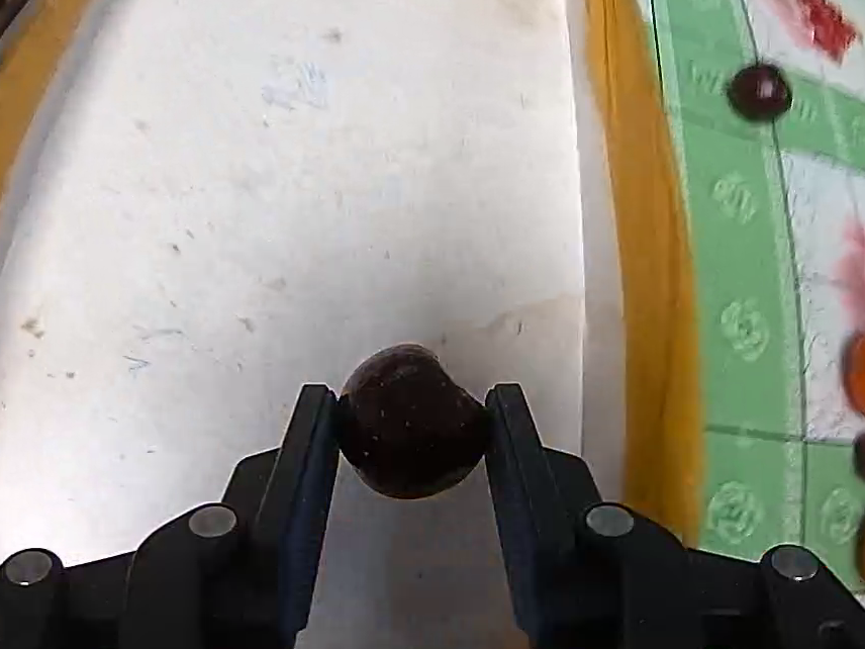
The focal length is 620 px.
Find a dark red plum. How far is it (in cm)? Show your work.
Pixel: (411, 435)
Endpoints: (354, 371), (461, 483)
Size in the image = sqrt((461 - 354)^2 + (483 - 371)^2) = 155 px
Actual size: about 2.9 cm
Depth = focal length * actual size / size in the image = 620 * 2.9 / 155 = 11.6 cm
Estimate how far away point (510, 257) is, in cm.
20.0
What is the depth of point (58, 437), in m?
0.15
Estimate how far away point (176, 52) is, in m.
0.21
